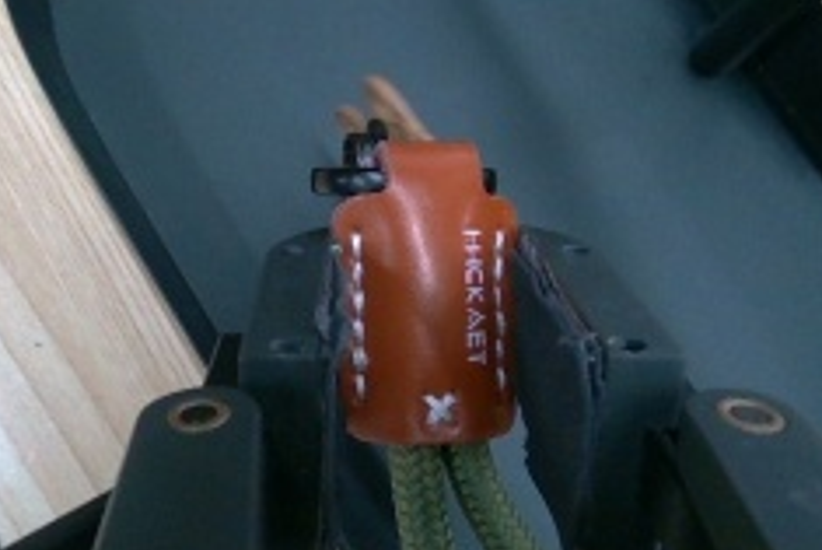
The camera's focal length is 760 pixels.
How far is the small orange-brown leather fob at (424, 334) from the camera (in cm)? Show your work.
Physical size ≈ 3.8 cm
Opposite edges: (424, 141), (424, 443)
Size in pixels = 443 − 141 = 302 px
Distance = focal length × physical size ÷ size in pixels = 760 × 3.8 ÷ 302 = 9.6 cm
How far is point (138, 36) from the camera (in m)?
0.194
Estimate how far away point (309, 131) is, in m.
0.190
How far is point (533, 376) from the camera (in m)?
0.089
